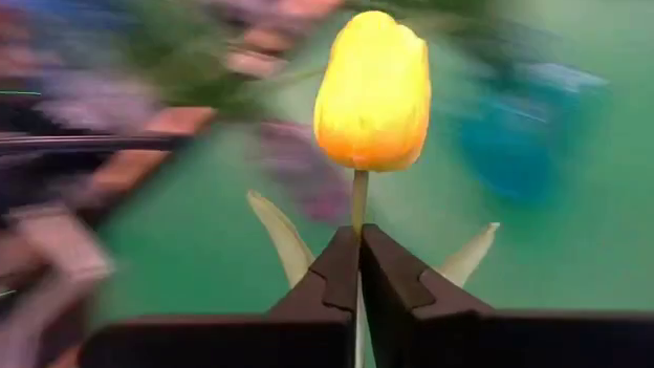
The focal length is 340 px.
[request] quick q: the pale leaf at (x=276, y=237) under 20 cm from the cam? (Y/N)
[reply] N.
[request] quick q: the point at (x=504, y=249) under 10 cm from the cam? (Y/N)
[reply] N.
[request] quick q: the point at (x=510, y=28) under 70 cm from the cam? (Y/N)
[reply] Y.
[request] quick q: the point at (x=421, y=230) under 20 cm from the cam? (Y/N)
[reply] N.
[request] quick q: the point at (x=467, y=56) under 30 cm from the cam? (Y/N)
[reply] N.
